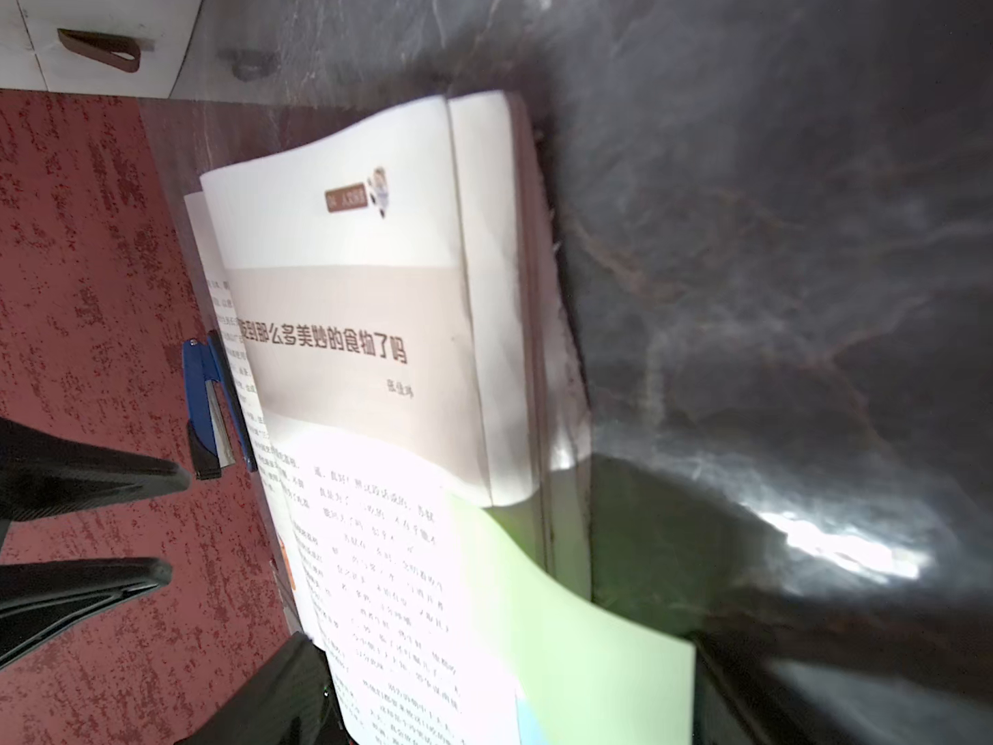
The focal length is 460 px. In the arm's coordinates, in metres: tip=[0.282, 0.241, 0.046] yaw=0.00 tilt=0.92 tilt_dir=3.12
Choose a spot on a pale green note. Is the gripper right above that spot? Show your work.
Pale green note: at (637, 718)
Where the gripper would land: (611, 574)
Error right in the picture ~ 0.020 m
Error up in the picture ~ -0.017 m
Picture right, in the arm's axes = (cos(yaw), sin(yaw)) = (cos(0.00), sin(0.00)) = (1.000, 0.000)
Picture up, in the arm's axes = (-sin(yaw), cos(yaw)) = (0.000, 1.000)
Move = error right * picture right + error up * picture up = 0.020 * (1.000, 0.000) + (-0.017) * (0.000, 1.000) = (0.020, -0.017) m
New position = tip + move = (0.282, 0.241) + (0.020, -0.017) = (0.302, 0.224) m
Length of the move = sqrt(0.020**2 + (-0.017)**2) = 0.026 m
Lined up (within 0.02 m)? 0.026 >= 0.02, so no
